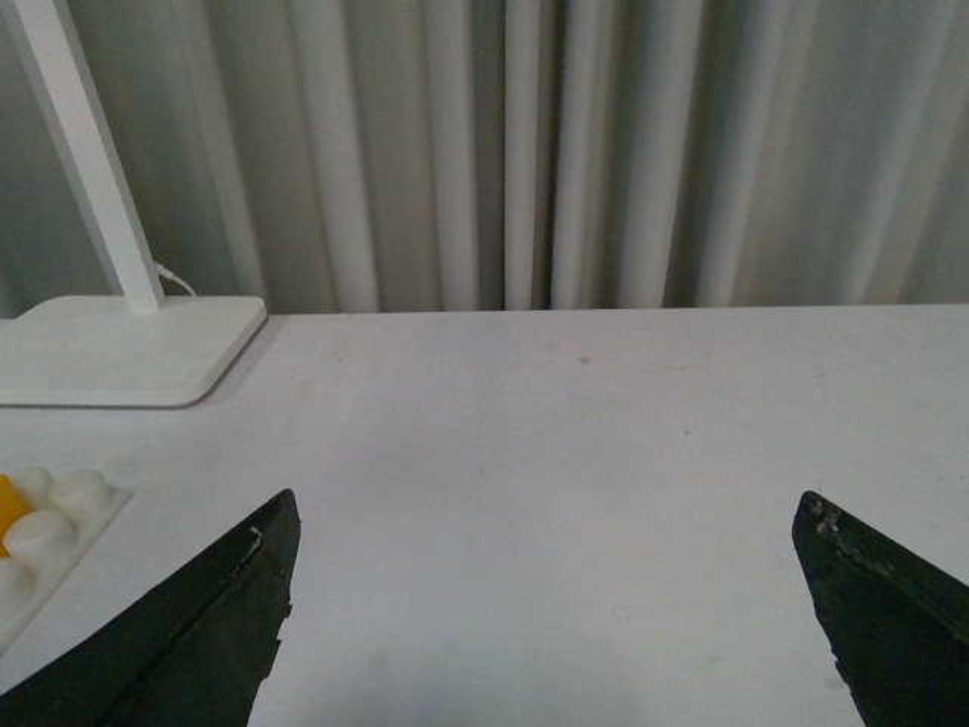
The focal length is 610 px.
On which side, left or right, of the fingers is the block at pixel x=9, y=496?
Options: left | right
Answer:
left
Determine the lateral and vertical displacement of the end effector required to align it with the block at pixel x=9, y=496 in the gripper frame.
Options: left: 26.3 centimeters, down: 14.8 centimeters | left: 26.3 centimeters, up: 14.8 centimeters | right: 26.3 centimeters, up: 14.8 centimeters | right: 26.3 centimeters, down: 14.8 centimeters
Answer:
left: 26.3 centimeters, down: 14.8 centimeters
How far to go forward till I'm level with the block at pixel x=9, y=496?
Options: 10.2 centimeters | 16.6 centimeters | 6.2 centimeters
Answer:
16.6 centimeters
